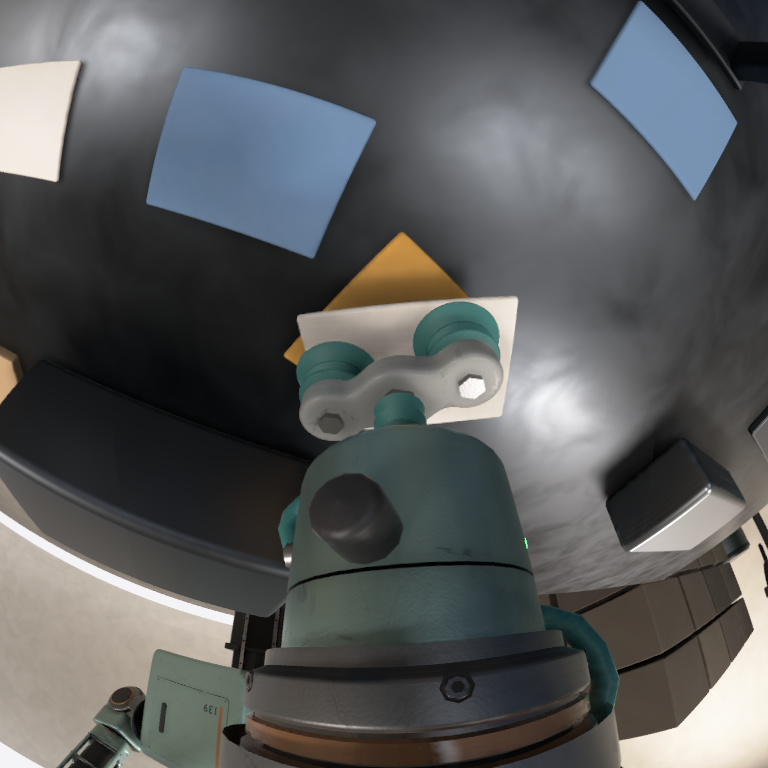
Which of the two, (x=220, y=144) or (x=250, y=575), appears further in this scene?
(x=250, y=575)

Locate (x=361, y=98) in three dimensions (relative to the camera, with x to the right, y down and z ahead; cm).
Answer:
(-0.8, -10.0, 9.2)

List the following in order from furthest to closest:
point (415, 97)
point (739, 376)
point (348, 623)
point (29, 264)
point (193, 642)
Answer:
point (193, 642)
point (739, 376)
point (29, 264)
point (415, 97)
point (348, 623)

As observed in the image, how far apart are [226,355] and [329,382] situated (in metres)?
0.078

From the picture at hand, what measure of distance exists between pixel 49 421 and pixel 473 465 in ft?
0.715

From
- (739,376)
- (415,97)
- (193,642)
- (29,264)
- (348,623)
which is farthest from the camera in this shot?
(193,642)

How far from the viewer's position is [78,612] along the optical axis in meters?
3.444

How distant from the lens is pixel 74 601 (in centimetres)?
353.2

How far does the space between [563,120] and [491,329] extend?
0.298 ft

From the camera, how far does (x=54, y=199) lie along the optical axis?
97 mm

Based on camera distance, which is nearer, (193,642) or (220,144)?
(220,144)

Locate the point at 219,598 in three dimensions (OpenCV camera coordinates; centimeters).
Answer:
(-11.8, 15.3, 19.6)

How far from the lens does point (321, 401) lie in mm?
111

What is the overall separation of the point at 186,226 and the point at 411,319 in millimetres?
102

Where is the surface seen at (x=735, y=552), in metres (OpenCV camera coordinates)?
(2.907, 1.394, 1.545)

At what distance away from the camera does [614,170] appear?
0.103 meters

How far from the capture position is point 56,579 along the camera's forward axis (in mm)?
3565

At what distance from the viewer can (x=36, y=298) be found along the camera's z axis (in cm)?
12.8

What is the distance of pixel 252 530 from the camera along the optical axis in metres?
0.158

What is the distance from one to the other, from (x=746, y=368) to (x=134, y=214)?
1.355 feet

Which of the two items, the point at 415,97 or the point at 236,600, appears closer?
the point at 415,97

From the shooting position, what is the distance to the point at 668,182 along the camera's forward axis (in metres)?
0.101

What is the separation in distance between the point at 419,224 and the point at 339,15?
3.53 inches
